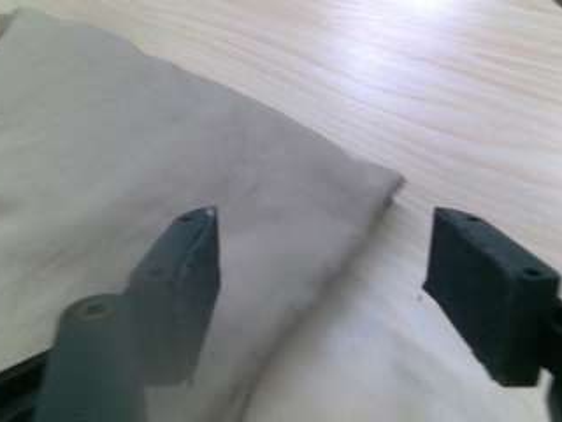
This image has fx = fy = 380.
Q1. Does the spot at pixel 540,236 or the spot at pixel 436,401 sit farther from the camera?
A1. The spot at pixel 540,236.

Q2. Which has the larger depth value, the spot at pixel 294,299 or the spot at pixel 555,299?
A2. The spot at pixel 294,299.

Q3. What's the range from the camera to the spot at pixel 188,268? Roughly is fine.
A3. 76mm.

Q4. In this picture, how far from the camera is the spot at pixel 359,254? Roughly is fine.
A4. 163mm.

